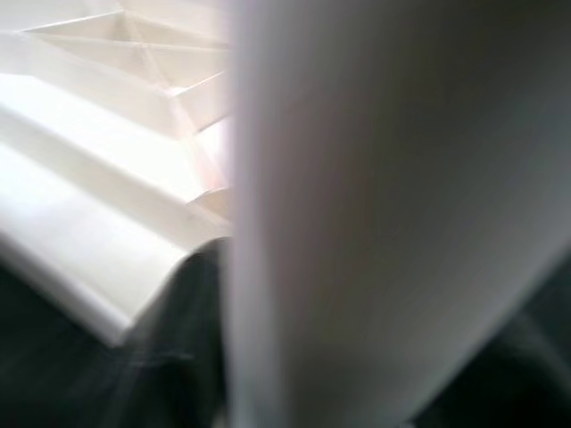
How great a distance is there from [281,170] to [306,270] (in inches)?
0.73

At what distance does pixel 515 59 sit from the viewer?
0.040m

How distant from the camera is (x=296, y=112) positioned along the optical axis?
0.202 feet

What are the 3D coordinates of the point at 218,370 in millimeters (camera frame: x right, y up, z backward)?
(-12, -28, -62)

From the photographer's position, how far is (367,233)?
6.5 centimetres

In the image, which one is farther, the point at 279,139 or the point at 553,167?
the point at 279,139

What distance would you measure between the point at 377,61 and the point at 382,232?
3.1cm

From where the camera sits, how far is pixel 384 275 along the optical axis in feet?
0.226

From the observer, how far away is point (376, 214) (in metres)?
0.062

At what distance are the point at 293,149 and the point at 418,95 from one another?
2.2 cm

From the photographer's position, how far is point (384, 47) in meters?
0.044

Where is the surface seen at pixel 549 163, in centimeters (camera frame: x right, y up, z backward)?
(3.3, 0.6, -4.5)

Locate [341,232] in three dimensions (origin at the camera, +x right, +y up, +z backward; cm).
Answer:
(1.0, -0.4, -6.4)

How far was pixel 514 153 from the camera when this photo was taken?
0.149 ft

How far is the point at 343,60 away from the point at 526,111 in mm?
23

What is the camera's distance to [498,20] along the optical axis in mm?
40

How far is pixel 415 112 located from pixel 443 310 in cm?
4.1

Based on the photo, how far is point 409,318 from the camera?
71 millimetres

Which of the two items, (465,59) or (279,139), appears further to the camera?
(279,139)

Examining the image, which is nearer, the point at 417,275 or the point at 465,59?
the point at 465,59
